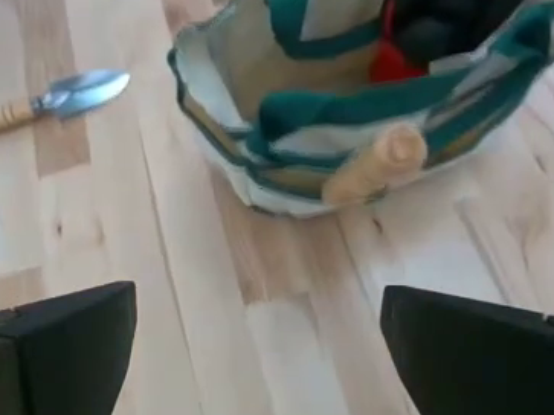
The spot at <249, 377> has a depth from the camera of 0.31 meters.
Measured from the camera, the spot at <84, 165> is 0.38 meters away.
As the crow flies, the spot at <29, 93> to the spot at <512, 188> is 0.39 meters.
Out of the spot at <403, 93> and the spot at <29, 93>, closest to the camera is the spot at <403, 93>.
Of the spot at <425, 106> and the spot at <512, 188>, the camera is closer to the spot at <425, 106>.
The picture puts the spot at <104, 247> at a depth of 0.35 meters.
The estimated distance from the spot at <84, 165> to the spot at <249, 377> is 0.21 meters.
